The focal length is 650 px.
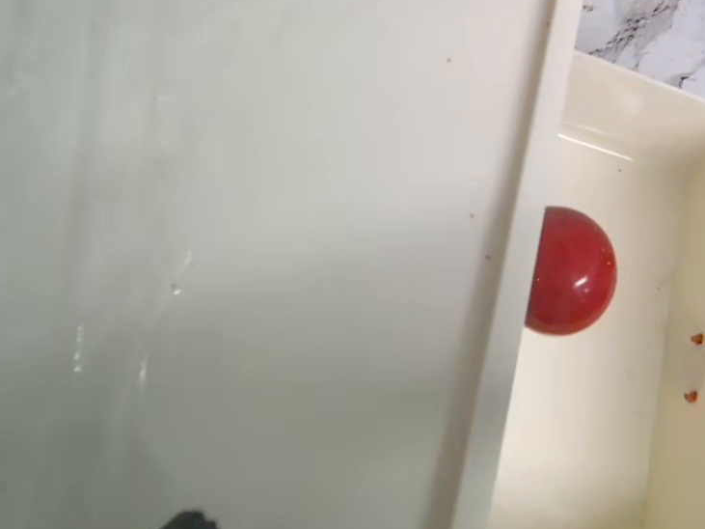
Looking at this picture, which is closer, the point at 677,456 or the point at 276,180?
the point at 276,180

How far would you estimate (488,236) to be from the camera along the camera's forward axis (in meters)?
0.125

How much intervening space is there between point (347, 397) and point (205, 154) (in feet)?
0.162

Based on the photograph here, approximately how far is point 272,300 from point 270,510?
0.031 meters

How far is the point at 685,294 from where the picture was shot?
27.9cm

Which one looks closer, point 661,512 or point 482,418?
point 482,418

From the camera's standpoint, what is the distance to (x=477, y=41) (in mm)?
133

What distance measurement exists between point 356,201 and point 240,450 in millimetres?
44

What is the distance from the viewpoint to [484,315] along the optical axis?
0.122m

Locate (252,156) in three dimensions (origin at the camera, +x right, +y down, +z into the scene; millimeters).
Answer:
(-17, -19, 129)

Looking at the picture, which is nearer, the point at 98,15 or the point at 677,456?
the point at 98,15

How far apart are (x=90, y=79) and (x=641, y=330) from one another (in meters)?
0.258

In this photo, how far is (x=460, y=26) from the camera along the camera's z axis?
134 millimetres

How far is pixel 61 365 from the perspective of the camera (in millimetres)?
122

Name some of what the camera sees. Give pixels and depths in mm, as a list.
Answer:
- open drawer (617, 488): 290 mm

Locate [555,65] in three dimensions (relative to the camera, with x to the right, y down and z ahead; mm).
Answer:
(44, -40, 131)

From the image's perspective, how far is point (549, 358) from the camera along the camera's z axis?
0.302 m

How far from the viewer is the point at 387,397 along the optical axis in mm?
119
